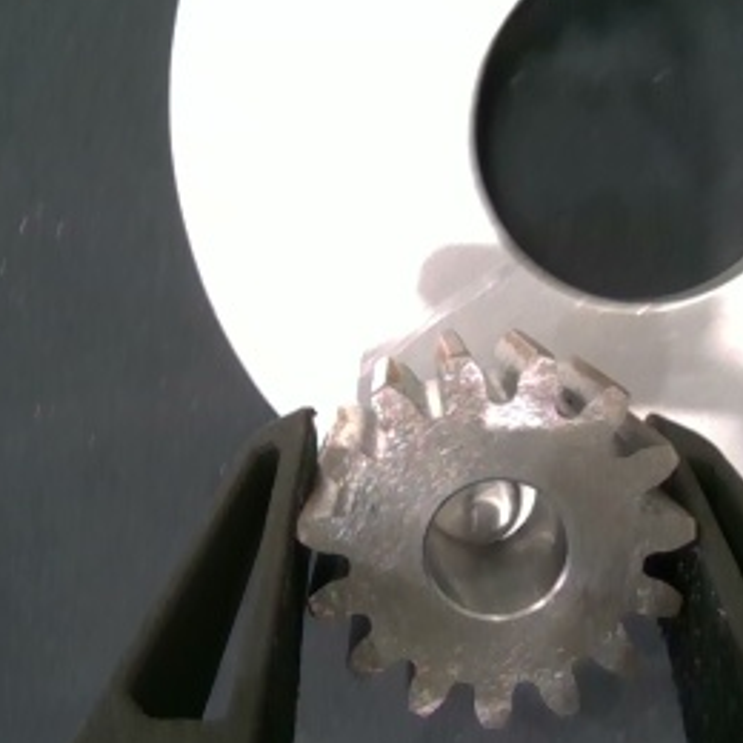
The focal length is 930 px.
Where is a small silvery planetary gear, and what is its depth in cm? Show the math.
Position in the image: (495, 515)
Edges: (352, 663), (622, 392)
Size in the image = sqrt((622 - 352)**2 + (663 - 392)**2) = 383 px
Real size ~ 4.2 cm
Distance = focal length * real size / size in the image = 930 * 4.2 / 383 = 10.2 cm
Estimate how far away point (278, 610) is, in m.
0.09
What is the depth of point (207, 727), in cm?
7.5
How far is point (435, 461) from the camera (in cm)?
9.7
